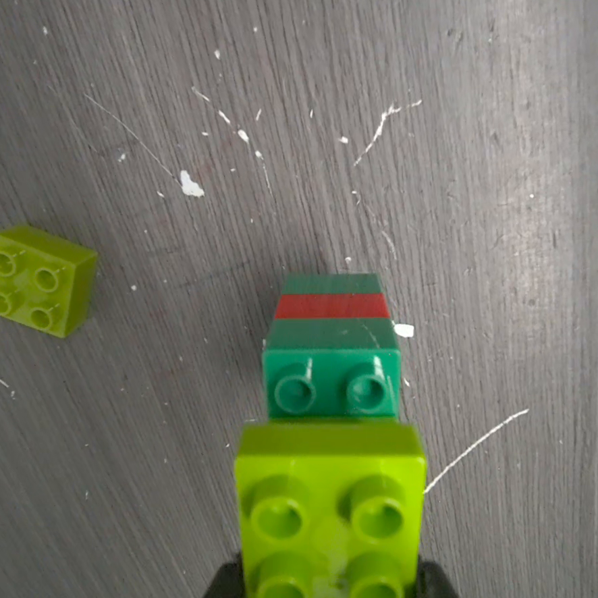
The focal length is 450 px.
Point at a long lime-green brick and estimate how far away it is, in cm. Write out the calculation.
Position in the image: (331, 506)
Opposite edges: (245, 575), (414, 575)
Apparent size = 414 − 245 = 169 px
Actual size ≈ 2.9 cm
Depth = focal length × actual size / apparent size = 450 × 2.9 / 169 = 7.7 cm
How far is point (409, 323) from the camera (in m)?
0.200
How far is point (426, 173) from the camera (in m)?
0.177
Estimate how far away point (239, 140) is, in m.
0.174
